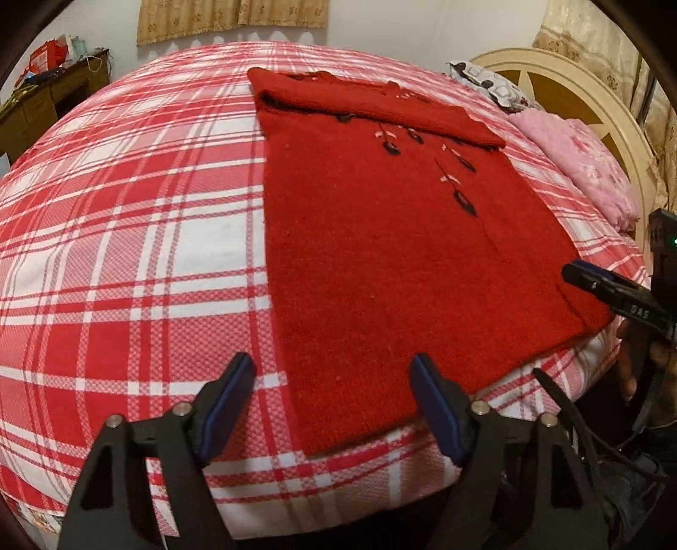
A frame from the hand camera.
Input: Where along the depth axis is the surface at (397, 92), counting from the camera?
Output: ~38 centimetres
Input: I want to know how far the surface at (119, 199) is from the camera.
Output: ~14 centimetres
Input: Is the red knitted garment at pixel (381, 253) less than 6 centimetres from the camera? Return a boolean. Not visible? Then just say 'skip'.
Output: false
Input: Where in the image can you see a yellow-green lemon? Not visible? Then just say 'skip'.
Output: skip
